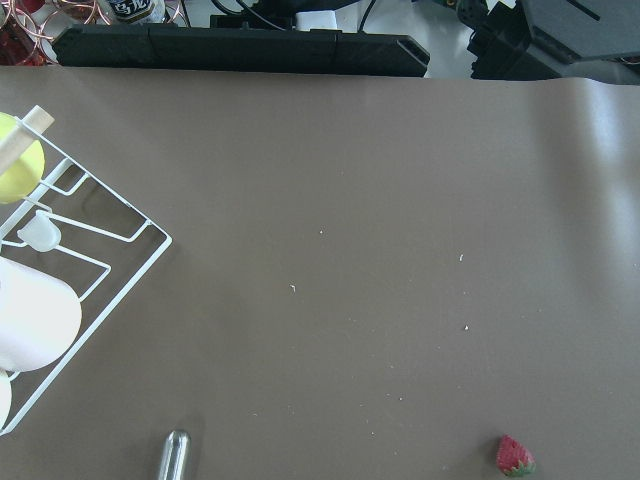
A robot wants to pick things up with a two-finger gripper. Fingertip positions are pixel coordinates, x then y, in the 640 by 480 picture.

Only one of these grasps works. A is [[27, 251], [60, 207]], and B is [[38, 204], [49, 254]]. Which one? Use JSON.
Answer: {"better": "A", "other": "finger_hits_object"}

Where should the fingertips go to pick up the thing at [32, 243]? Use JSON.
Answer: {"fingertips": [[17, 213], [112, 242]]}

